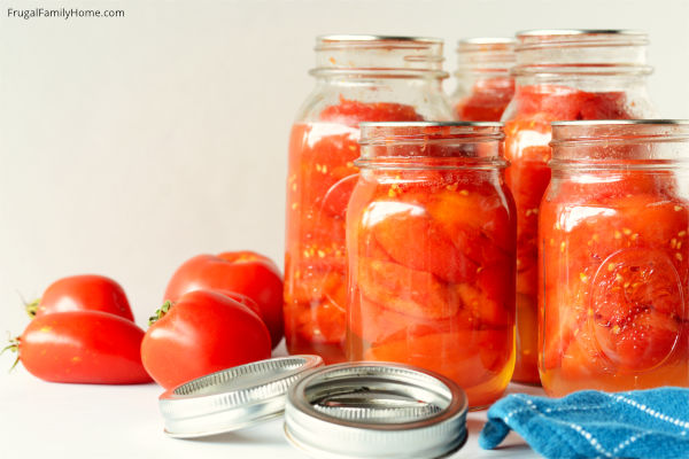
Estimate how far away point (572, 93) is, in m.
0.718
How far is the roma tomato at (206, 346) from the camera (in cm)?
71.5
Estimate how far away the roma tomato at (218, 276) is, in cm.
82.2
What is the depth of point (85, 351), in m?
0.750
